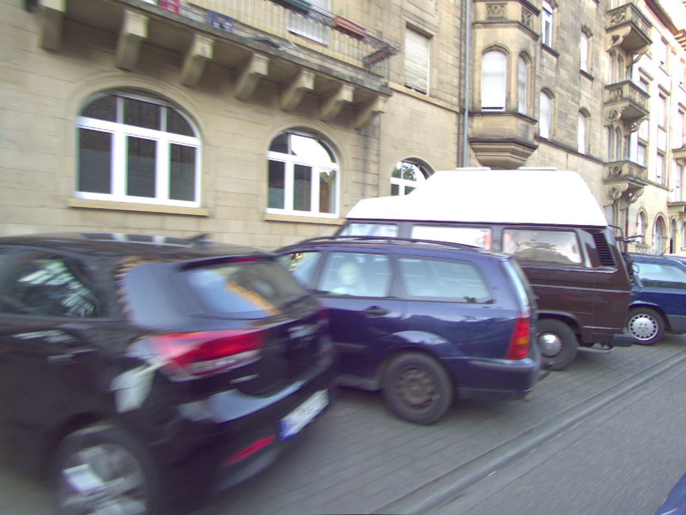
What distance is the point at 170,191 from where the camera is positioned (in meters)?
8.03

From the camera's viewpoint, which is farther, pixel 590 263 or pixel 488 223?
pixel 488 223

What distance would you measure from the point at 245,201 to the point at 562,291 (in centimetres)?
600

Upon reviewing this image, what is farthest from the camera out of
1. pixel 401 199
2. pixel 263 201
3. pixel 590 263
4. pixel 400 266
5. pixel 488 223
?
pixel 263 201

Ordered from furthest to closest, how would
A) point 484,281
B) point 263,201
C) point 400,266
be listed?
point 263,201
point 400,266
point 484,281

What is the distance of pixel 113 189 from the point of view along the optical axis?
737 centimetres

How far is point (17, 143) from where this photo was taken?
6.47 meters

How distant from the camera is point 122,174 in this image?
7.53 m

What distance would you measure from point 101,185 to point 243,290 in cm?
602

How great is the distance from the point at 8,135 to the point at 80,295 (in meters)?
5.64

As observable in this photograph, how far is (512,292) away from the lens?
3.35 meters

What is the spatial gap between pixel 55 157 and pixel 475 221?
6.34 m

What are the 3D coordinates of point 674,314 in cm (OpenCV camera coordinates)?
(531, 88, 655)

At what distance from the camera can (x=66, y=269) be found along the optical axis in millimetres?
2352

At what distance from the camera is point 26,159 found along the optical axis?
6.52 metres

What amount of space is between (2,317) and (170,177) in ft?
19.8

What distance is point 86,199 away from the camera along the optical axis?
6.93m

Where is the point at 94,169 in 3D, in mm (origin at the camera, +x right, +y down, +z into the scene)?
(-4123, -1404, 7297)

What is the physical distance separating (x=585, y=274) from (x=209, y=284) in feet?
14.6

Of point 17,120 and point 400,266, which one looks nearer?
point 400,266

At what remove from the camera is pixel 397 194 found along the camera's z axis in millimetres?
6060

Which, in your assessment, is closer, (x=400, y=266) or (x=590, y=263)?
(x=400, y=266)

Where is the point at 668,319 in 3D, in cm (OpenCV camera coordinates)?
(536, 97, 674)
